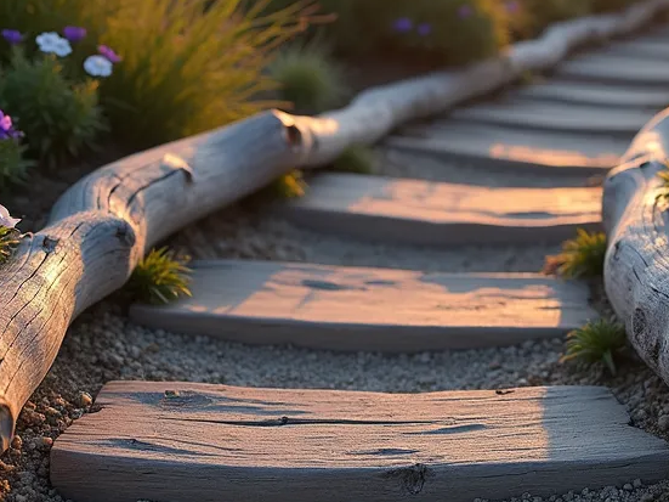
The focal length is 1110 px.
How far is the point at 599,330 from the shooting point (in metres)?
3.50

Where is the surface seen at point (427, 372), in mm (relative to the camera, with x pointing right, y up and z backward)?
(315, -408, -3732)

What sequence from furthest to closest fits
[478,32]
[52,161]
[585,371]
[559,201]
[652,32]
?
[652,32], [478,32], [559,201], [52,161], [585,371]

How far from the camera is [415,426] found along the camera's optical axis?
123 inches

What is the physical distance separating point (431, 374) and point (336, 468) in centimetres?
90

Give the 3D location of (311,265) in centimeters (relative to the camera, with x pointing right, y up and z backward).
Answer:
(-9, -6, -448)

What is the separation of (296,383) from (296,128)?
179 cm

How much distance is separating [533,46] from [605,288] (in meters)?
4.88

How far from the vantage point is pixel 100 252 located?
3585 millimetres

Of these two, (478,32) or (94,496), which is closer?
(94,496)

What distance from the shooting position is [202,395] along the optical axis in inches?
131

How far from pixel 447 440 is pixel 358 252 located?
1969mm

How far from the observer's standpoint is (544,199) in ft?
17.6

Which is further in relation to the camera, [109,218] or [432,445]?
[109,218]

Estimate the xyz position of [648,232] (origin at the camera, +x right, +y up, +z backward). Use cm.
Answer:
(102, 6, -354)

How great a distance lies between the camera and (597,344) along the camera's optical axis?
3497 mm

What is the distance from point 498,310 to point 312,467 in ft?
4.48

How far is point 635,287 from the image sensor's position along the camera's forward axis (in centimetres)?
335

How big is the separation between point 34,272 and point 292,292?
1.20 meters

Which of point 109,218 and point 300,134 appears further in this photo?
point 300,134

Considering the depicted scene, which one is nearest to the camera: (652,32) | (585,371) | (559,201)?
(585,371)

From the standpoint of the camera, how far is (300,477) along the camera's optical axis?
2883 millimetres

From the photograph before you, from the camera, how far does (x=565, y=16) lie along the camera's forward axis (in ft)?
32.0
